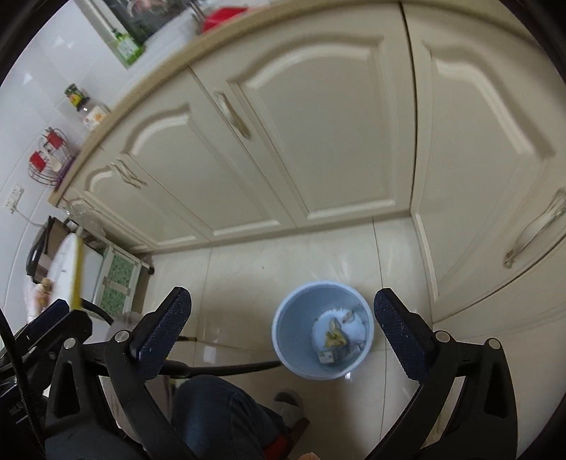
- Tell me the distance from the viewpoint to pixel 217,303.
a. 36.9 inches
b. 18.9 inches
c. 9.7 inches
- a
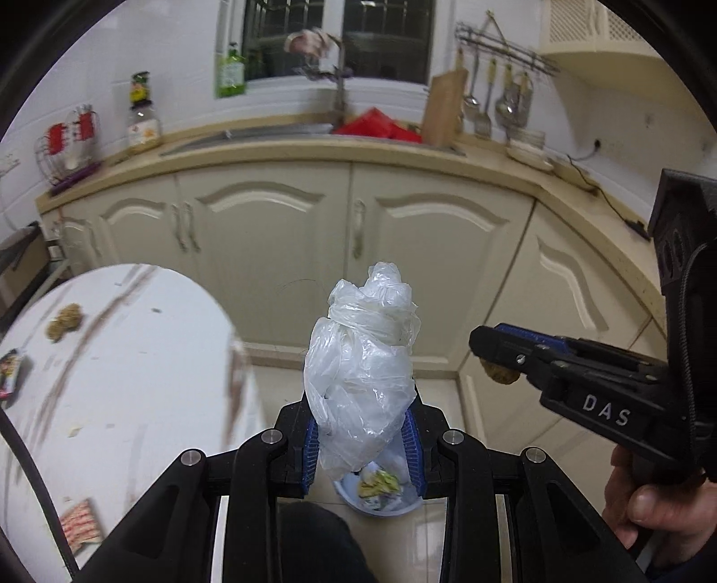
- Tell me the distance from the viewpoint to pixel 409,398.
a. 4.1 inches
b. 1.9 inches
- a
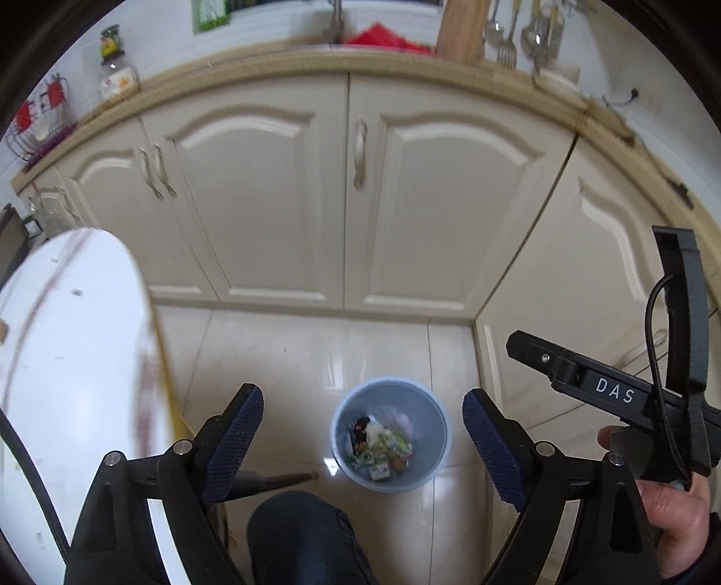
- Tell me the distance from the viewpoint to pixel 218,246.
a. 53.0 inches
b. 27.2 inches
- b
